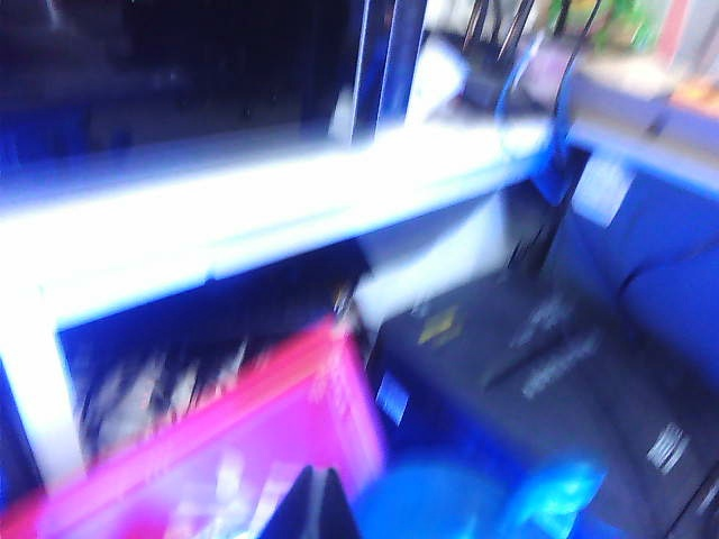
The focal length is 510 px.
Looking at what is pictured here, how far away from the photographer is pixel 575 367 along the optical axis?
0.665 metres

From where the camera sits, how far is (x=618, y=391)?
0.644 m

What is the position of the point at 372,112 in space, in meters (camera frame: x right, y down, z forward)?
(0.004, -0.170, 0.548)

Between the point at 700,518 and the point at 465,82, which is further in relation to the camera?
the point at 465,82

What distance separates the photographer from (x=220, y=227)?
45.4 cm

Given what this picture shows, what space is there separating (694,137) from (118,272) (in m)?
0.709

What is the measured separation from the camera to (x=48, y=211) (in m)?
0.376

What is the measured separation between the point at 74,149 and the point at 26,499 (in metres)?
0.319

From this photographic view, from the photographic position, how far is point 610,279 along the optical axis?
0.782m

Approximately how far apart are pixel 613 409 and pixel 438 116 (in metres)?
0.426

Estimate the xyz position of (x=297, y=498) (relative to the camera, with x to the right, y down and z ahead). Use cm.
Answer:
(-1.2, 3.8, 8.5)

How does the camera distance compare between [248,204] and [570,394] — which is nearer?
[248,204]

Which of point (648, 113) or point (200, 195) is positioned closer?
point (200, 195)

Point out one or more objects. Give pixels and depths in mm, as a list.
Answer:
- pink box (246,439): 515 mm

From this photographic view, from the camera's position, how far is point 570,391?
630mm

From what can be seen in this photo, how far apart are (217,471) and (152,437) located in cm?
7.0

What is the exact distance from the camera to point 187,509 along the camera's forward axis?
485 mm

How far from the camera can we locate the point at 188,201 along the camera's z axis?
412 millimetres
